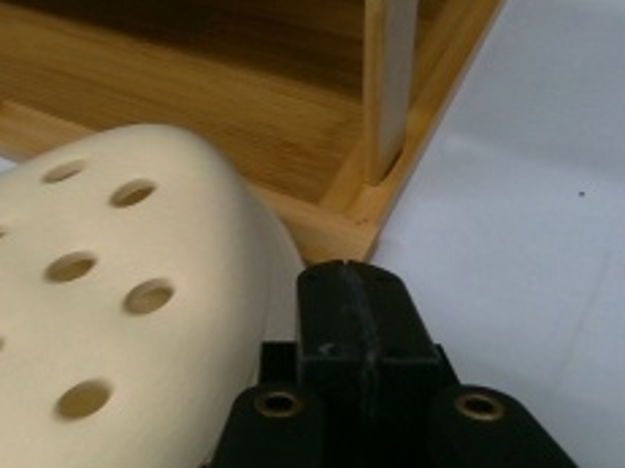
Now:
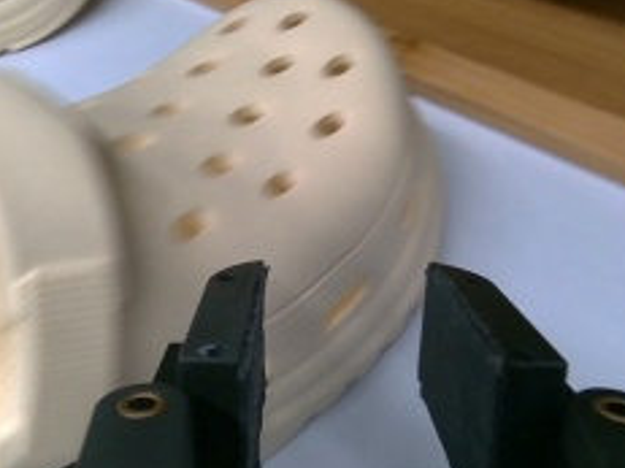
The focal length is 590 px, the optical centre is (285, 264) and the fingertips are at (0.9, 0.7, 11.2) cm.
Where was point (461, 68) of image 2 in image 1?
[36, 124]
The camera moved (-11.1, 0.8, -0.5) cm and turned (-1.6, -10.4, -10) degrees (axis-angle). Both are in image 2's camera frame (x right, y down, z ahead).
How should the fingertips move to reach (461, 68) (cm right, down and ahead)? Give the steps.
In image 1: (36, 124)
Lens distortion: small
Without the rotation = (36, 124) rotated by (1.6, 10.4, 10) degrees = (180, 84)
Parallax in x = 180 - 461 = -281 px
Pixels from centre = 180 - 285 = -105 px
Depth = (focal length * move right - pixels from centre * move ahead) / parallax = (590 * (-11.1) - (-105) * (-0.5)) / (-281) = (-6549 - 52.5) / (-281) = -6601.5 / (-281) = 23.5 cm
Right of the camera = (x - centre x) * depth / focal length = (461 - 285) * 23.5 / 590 = 7.0 cm
Down from the camera = (y - centre y) * depth / focal length = (68 - 264) * 23.5 / 590 = -7.8 cm
From the fingertips = (right, down, depth) - fingertips = (7.0, -7.8, 23.5) - (0.9, 0.7, 11.2) = (6.1, -8.5, 12.3) cm
Between the fingers? no
